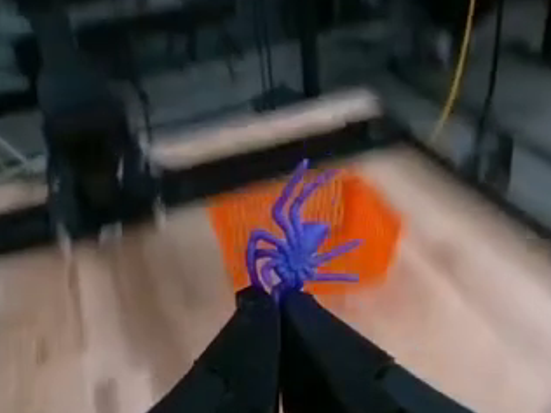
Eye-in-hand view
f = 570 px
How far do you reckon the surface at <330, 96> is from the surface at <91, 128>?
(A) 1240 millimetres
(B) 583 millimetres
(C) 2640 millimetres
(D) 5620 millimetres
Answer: C
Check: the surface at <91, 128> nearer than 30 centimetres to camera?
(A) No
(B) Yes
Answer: A
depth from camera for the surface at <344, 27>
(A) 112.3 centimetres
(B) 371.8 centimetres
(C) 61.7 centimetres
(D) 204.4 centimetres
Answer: B
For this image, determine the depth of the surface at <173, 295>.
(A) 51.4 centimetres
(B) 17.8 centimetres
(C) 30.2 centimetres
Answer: A
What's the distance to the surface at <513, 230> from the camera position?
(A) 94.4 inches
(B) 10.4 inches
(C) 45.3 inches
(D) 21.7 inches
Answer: D
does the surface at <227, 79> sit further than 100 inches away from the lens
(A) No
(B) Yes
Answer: B
